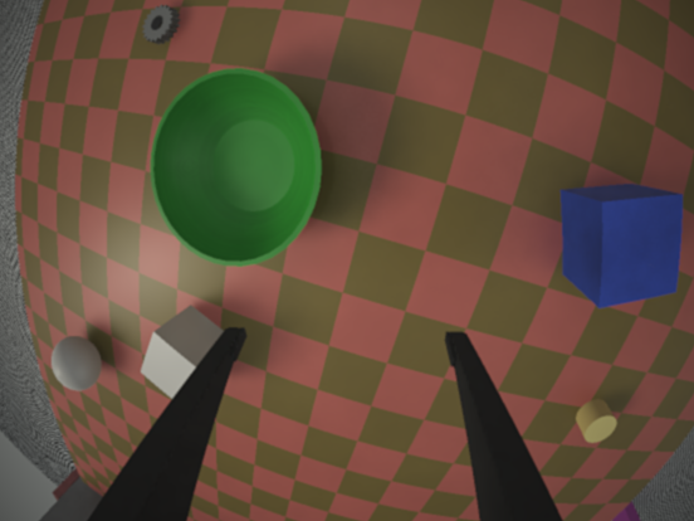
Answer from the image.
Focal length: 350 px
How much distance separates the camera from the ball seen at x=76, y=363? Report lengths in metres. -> approximately 0.262 m
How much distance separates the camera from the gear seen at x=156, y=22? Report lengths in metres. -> approximately 0.192 m
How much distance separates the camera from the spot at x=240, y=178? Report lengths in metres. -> approximately 0.215 m
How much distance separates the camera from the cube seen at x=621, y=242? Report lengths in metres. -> approximately 0.135 m
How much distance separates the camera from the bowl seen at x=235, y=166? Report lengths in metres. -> approximately 0.214 m
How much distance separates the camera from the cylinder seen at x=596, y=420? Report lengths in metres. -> approximately 0.198 m
